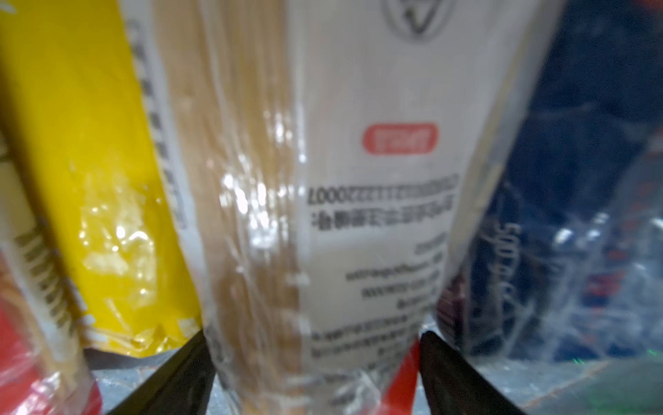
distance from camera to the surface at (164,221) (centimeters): 6.8
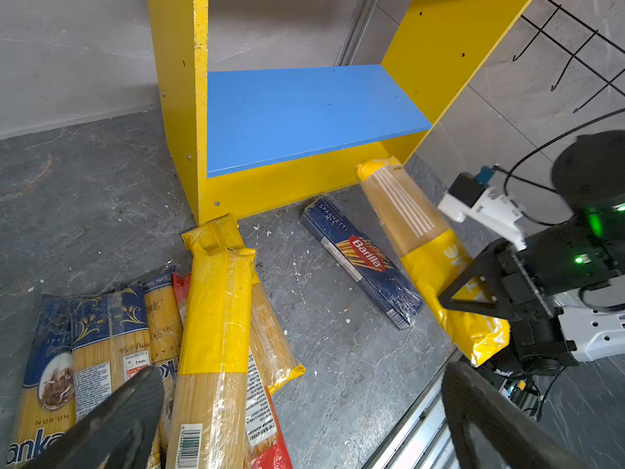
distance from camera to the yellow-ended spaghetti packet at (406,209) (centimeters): 38.8
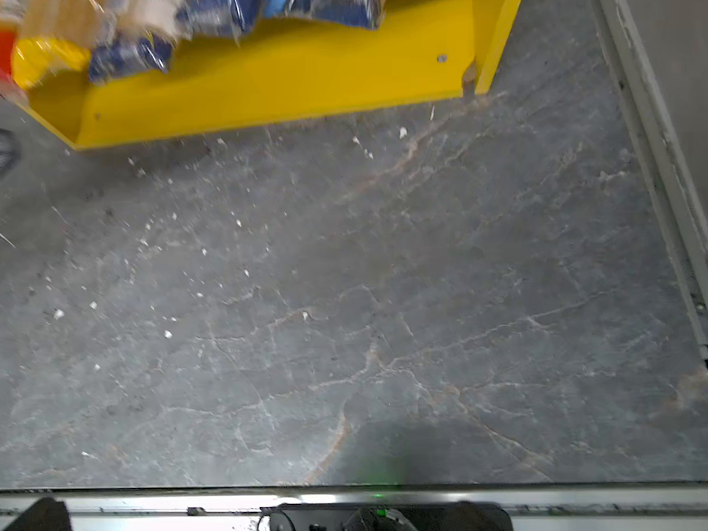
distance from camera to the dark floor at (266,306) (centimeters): 40.1
